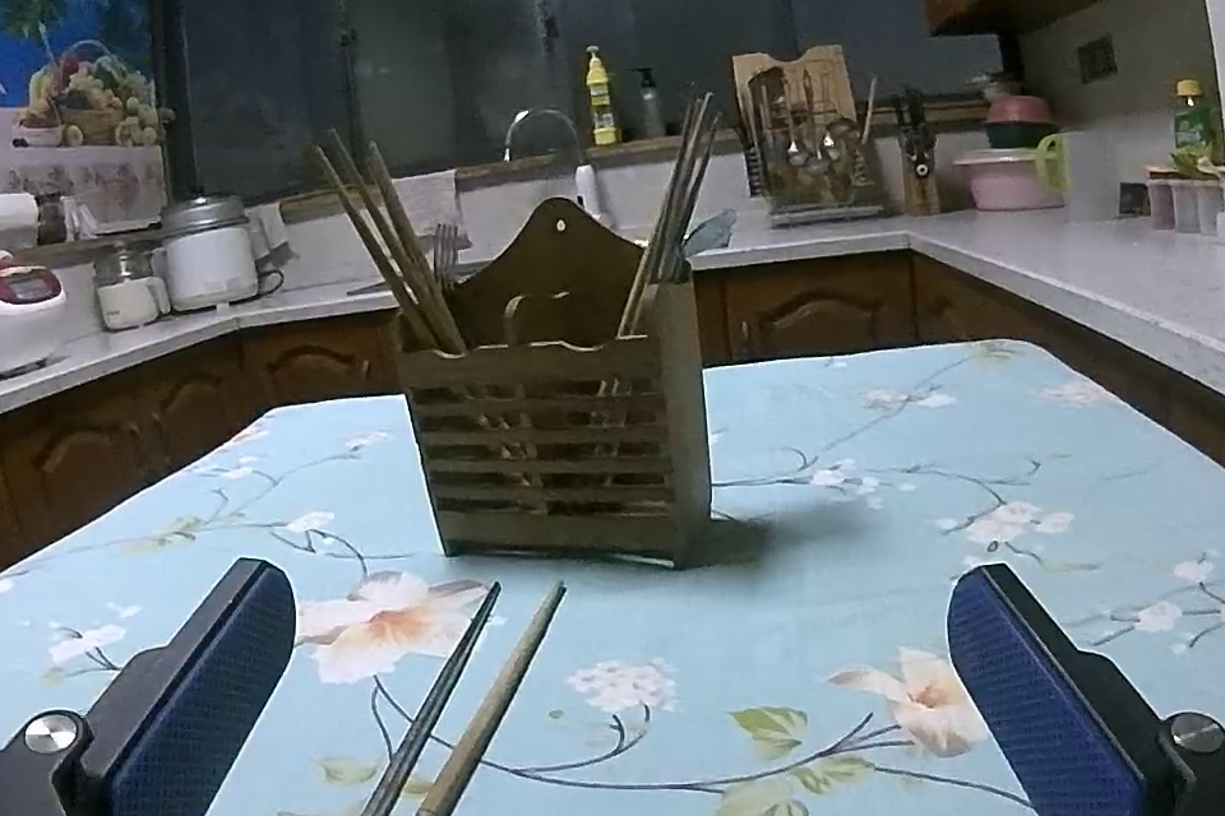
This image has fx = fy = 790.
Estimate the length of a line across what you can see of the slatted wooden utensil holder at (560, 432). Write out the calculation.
Real size ≈ 18.8 cm
Edge pixels: (538, 208), (564, 551)
Size in the image = sqrt((564 - 538)^2 + (551 - 208)^2) = 344 px
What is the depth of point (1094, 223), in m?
1.12
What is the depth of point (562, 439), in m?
0.38
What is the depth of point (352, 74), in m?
2.22
